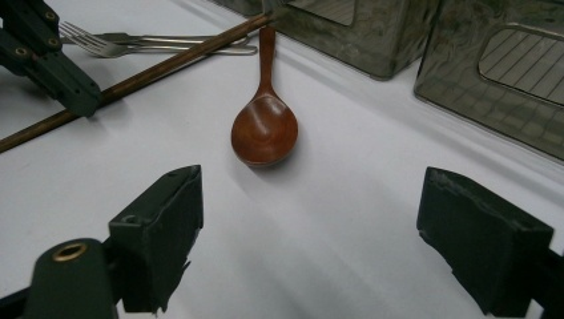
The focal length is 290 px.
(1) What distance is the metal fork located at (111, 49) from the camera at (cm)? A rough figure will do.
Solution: About 28 cm.
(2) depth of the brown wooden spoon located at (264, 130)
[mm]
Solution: Somewhere near 179 mm.
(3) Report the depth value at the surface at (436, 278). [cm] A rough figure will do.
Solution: About 12 cm from the camera.
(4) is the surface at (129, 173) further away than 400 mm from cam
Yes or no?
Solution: no
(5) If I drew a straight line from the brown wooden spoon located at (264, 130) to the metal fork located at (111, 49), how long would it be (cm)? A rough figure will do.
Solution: Best guess: 21 cm.
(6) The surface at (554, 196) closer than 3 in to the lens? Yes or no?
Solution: no
